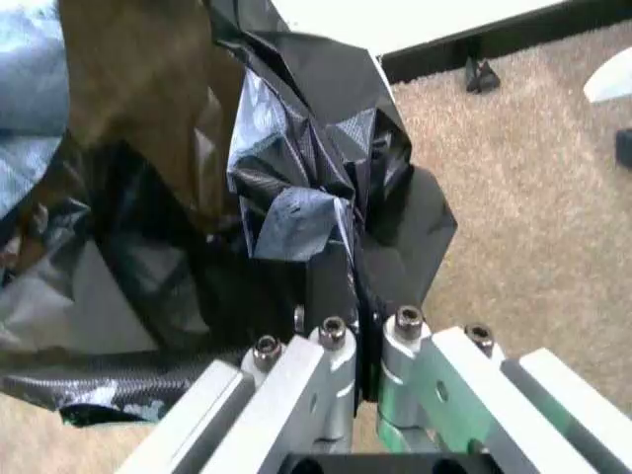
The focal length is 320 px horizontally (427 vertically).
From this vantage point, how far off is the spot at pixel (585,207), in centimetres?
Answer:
43.0 cm.
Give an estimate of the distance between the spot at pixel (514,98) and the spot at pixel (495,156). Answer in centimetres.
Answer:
9.1 cm.
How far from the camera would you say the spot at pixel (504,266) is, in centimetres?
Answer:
42.5 cm.
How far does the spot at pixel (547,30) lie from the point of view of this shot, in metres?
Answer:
0.505 m.
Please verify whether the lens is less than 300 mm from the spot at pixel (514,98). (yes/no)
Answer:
No.
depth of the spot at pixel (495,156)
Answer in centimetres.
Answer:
48.3 cm.
